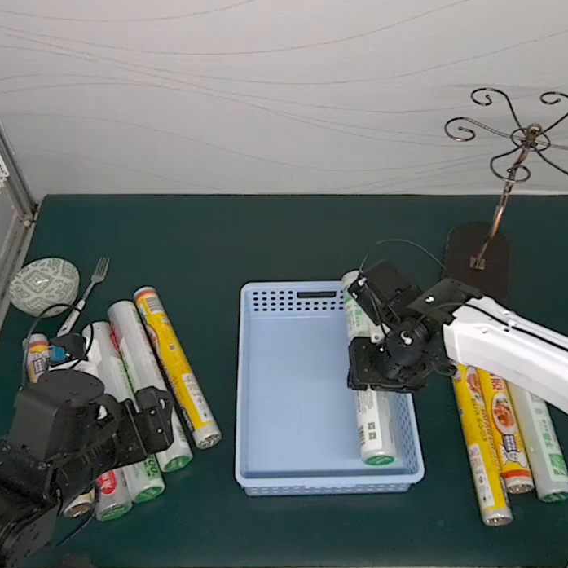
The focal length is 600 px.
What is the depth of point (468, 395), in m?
0.927
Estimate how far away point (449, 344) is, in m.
0.617
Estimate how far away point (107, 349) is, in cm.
96.7
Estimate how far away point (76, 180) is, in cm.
120.8
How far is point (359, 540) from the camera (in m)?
0.824
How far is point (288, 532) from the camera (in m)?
0.825
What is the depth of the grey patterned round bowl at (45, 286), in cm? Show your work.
True span ≈ 11.0 cm
Endpoints: (15, 274), (75, 297)
Apparent span = √((75 − 15)² + (297 − 274)²) = 64 px
Distance = focal length × true span / apparent span = 600 × 11.0 / 64 = 103.1 cm
